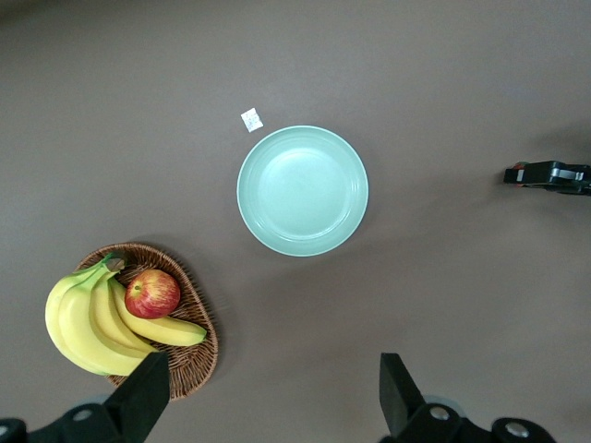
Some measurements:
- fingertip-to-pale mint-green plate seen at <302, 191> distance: 0.410 metres
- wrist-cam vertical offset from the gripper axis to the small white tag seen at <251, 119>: Up: 0.189 metres
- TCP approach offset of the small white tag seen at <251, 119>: 0.395 metres
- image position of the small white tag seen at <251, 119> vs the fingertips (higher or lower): Higher
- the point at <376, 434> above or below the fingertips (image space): Below
